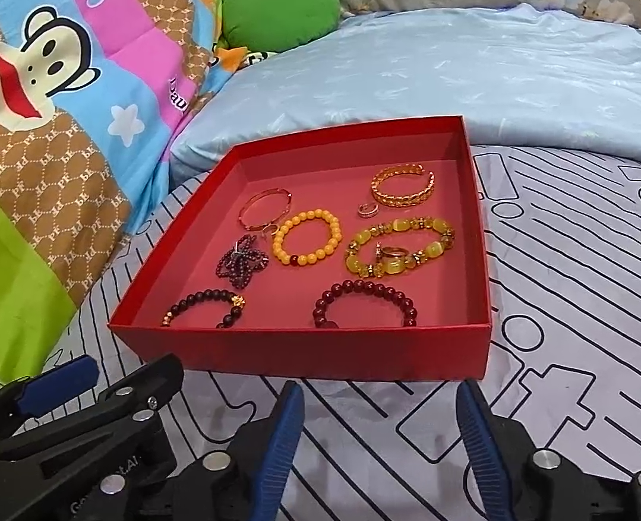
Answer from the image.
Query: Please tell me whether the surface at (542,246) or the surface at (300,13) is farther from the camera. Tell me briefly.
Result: I'd go with the surface at (300,13).
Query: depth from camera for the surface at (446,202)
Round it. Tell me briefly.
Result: I'd say 11 inches.
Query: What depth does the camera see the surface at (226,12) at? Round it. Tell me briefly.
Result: The camera is 32 inches from the surface at (226,12).
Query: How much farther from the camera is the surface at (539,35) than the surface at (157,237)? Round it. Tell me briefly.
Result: by 8 inches
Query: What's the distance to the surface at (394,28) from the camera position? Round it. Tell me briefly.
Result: I'd say 31 inches.
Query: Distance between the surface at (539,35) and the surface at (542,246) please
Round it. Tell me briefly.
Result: I'd say 27 inches.
